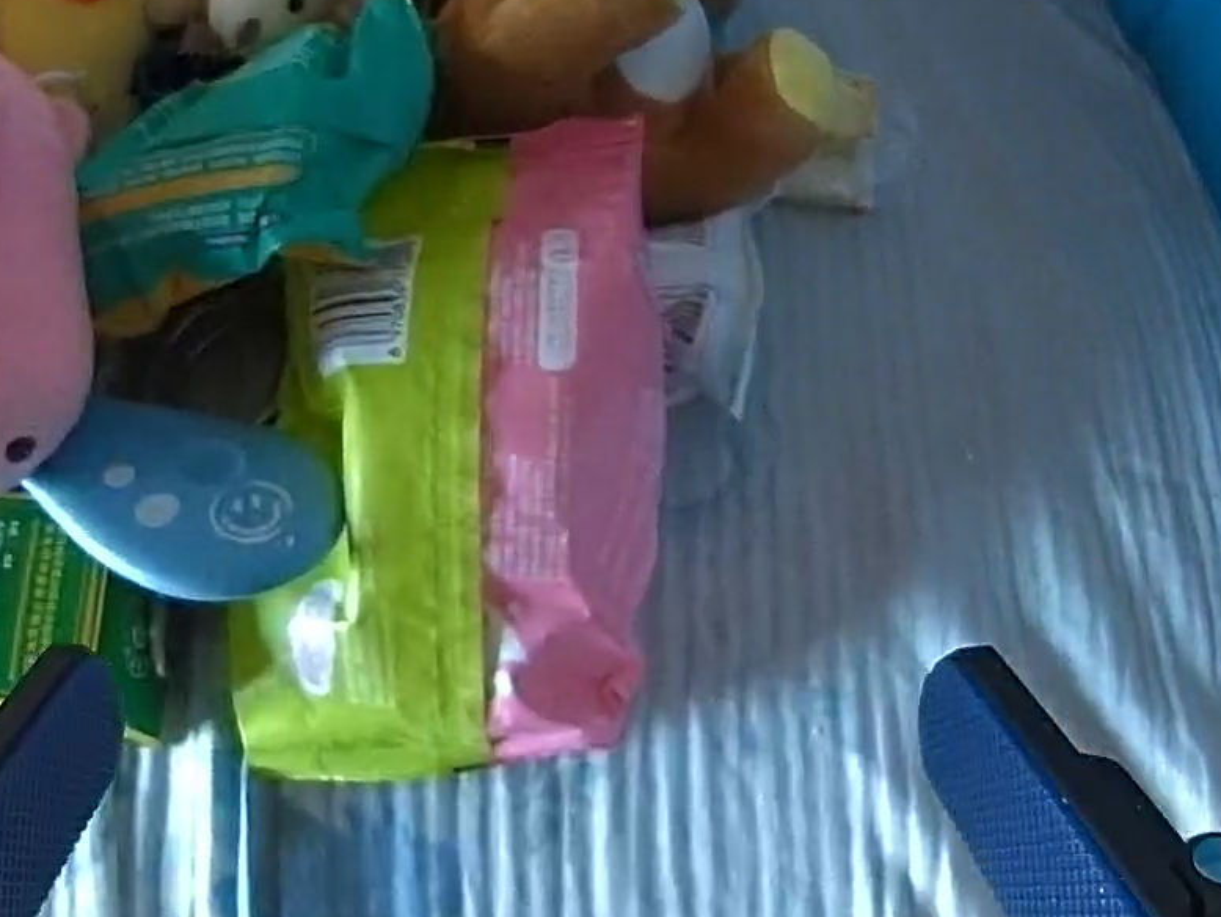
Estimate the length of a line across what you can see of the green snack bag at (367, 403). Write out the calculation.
Physical size ≈ 13.9 cm
Edge pixels: (357, 779), (374, 198)
Apparent size = √((374 − 357)² + (779 − 198)²) = 581 px
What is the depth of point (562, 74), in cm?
22.9
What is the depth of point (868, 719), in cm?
23.0
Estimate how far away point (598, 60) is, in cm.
22.8
